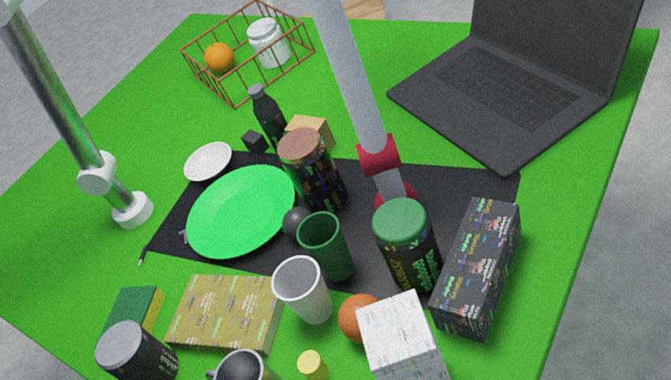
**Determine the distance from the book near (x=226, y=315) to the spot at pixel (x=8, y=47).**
0.514 m

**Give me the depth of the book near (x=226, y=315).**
0.817 m

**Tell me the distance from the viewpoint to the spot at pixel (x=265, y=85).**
1.242 m

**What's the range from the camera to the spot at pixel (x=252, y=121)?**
1.176 m

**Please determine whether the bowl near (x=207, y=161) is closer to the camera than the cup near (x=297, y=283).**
no

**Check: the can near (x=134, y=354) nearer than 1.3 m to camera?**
yes

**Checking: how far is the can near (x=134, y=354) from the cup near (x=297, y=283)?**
0.245 m

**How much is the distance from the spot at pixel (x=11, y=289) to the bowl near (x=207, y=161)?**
0.467 m

